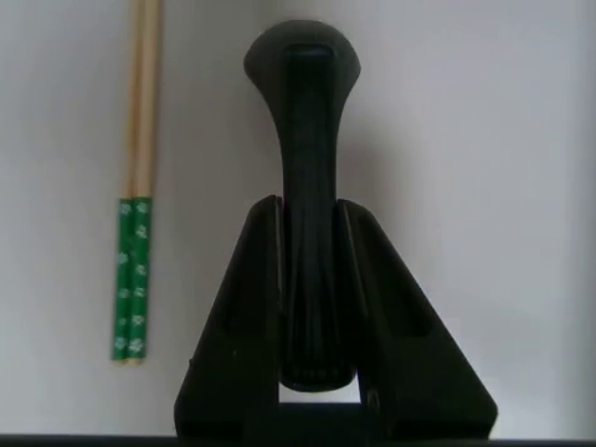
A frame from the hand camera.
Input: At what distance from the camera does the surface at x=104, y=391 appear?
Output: 19.2 cm.
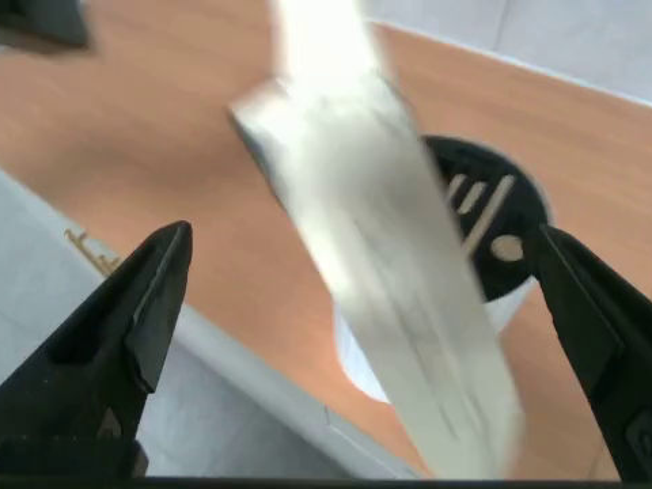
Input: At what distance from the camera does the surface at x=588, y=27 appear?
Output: 59.7 cm.
